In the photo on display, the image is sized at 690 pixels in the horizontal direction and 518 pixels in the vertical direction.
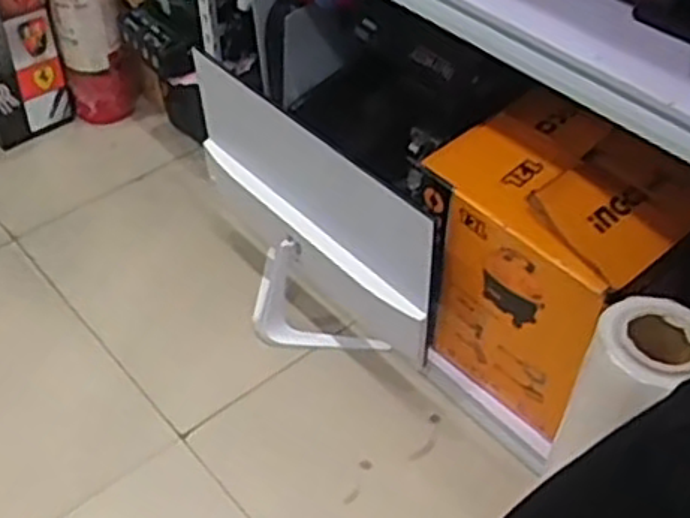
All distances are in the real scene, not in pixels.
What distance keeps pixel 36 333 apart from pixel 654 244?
1052 mm

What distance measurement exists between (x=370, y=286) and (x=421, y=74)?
33.7 centimetres

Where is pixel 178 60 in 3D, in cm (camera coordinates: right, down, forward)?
(-32.1, -38.3, 164.5)

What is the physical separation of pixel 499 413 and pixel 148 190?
3.076ft

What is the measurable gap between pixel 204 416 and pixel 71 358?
0.895ft

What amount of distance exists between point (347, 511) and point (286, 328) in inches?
13.97

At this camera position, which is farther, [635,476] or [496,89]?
[496,89]

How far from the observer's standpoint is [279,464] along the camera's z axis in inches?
53.65

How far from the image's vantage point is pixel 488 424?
4.582ft

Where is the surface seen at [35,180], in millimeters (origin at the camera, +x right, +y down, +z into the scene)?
(-689, -175, 1880)

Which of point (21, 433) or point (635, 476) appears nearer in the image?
point (635, 476)

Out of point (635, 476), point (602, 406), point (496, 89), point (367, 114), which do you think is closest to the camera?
point (635, 476)

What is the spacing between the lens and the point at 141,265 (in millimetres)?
1655

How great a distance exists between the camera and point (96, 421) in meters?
1.401

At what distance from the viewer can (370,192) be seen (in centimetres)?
122.0

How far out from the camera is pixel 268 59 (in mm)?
1577

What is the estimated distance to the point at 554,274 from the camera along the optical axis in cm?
109.9

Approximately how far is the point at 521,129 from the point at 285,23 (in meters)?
0.459

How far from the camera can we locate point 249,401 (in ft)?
4.750

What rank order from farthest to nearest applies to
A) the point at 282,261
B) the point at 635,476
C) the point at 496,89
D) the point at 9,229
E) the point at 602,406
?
the point at 9,229 > the point at 282,261 > the point at 496,89 > the point at 602,406 > the point at 635,476

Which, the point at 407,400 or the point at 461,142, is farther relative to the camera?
the point at 407,400

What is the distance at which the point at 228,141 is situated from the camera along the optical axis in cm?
148.5

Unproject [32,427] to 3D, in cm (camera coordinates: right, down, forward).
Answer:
(-51.6, 27.8, 139.6)
